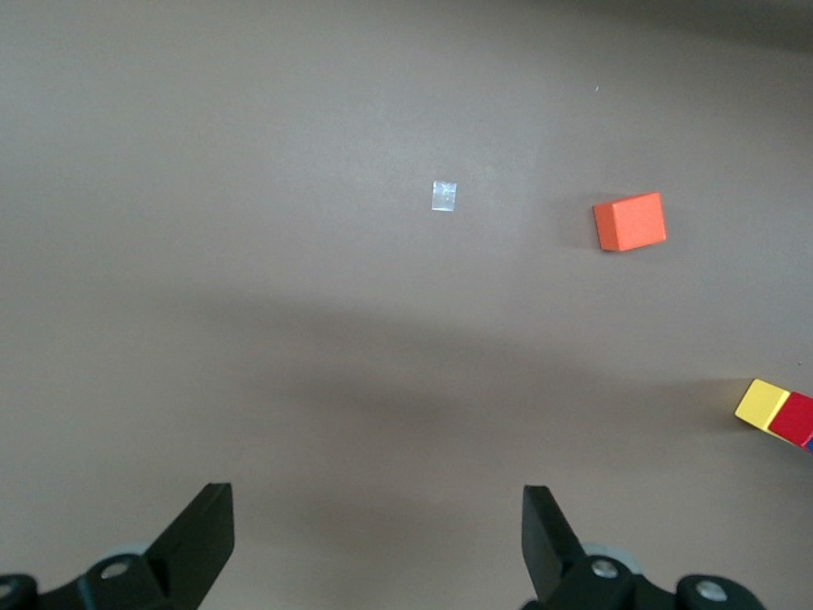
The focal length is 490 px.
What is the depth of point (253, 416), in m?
0.56
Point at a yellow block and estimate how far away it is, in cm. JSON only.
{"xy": [764, 399], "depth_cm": 54.9}
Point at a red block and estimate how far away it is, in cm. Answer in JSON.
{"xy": [792, 422], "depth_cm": 50.5}
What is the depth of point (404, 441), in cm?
57.1
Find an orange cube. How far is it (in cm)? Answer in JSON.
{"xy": [630, 223], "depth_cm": 49.3}
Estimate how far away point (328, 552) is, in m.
0.59
